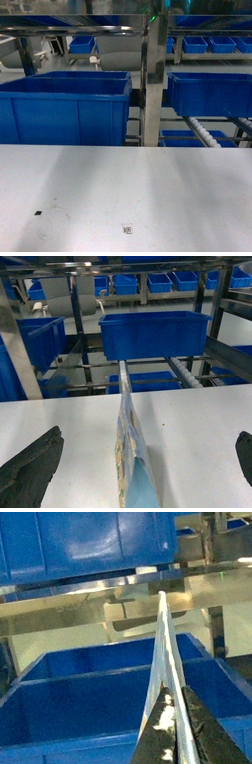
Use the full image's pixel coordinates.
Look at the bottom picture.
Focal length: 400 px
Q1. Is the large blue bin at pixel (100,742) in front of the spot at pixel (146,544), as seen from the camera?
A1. yes

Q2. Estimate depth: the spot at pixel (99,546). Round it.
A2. 68 centimeters

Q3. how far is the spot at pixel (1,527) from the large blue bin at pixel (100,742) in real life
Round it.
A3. 39 centimeters

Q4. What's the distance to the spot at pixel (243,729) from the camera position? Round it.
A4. 56 centimeters

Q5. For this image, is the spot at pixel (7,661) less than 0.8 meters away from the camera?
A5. no

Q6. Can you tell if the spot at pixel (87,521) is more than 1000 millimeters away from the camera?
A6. no

